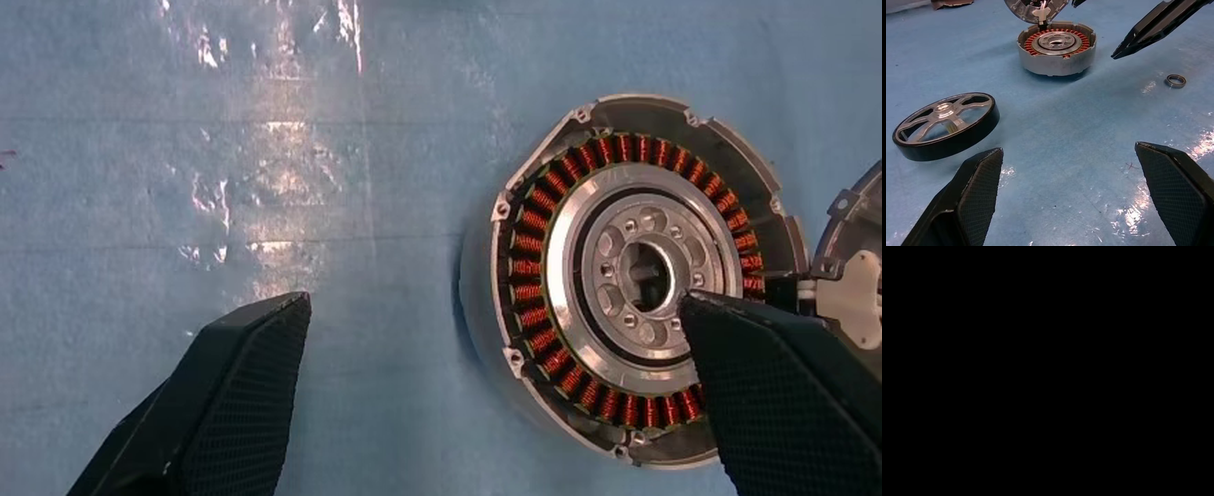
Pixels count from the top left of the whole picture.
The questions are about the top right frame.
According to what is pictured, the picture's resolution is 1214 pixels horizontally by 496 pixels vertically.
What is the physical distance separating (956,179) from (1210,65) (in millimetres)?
307

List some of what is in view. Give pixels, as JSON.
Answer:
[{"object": "small metal ring", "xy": [1175, 80]}]

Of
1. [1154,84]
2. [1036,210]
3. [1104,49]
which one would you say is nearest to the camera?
[1036,210]

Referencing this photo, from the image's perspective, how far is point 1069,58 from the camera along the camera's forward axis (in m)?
0.222

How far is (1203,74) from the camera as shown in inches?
9.36

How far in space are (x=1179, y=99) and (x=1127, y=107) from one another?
60 mm

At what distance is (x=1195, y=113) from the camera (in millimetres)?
202

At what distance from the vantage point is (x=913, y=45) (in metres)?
0.313

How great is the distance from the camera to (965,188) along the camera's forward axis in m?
0.066

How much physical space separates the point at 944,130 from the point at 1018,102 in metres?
0.080

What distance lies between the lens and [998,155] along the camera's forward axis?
0.322ft

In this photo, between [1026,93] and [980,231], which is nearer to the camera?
[980,231]

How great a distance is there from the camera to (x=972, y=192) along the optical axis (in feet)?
0.224

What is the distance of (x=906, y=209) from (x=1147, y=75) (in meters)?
0.275

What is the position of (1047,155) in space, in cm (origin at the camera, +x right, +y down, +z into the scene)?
(-0.2, 2.8, 17.7)

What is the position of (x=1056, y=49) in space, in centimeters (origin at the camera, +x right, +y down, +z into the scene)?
(0.7, -8.9, 23.8)

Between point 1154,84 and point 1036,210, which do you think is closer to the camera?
point 1036,210

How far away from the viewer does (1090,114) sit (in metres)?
0.206
